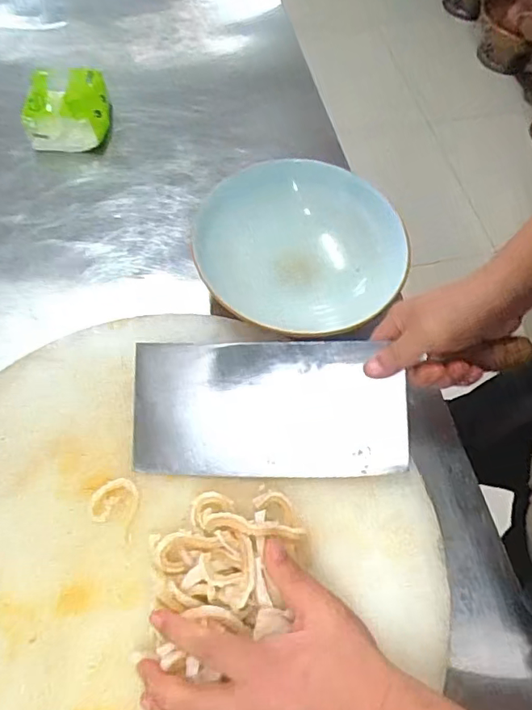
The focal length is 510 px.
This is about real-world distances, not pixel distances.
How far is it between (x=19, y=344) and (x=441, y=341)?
0.427 meters

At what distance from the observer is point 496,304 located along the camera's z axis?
15.86 inches

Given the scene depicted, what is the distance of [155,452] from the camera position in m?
0.451

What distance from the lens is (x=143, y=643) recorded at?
394 mm

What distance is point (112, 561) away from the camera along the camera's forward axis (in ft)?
1.368

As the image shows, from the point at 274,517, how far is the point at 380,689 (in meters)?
0.145

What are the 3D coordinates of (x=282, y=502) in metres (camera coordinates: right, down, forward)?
(0.014, 0.124, 0.435)

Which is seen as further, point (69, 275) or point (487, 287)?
point (69, 275)

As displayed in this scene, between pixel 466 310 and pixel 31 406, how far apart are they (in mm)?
387

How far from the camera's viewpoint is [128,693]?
1.250ft

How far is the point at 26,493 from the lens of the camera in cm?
44.1

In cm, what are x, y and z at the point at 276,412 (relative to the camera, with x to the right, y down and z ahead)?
(0.9, 5.1, 45.7)

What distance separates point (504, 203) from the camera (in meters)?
1.922

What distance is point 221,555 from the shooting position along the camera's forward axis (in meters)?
0.413

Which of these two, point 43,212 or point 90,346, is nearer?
point 90,346

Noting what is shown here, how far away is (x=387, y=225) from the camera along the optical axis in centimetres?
56.6

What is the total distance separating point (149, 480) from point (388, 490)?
8.32 inches

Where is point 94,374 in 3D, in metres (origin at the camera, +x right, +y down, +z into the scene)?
(-0.162, 0.018, 0.487)

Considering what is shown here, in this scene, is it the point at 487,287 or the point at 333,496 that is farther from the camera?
the point at 333,496

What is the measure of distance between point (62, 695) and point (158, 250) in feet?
1.426

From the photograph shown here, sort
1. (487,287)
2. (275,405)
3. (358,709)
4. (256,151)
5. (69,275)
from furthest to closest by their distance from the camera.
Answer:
(256,151) → (69,275) → (275,405) → (487,287) → (358,709)

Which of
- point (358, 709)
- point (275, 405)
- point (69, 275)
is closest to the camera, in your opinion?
point (358, 709)

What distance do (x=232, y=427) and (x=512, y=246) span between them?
27.5 centimetres
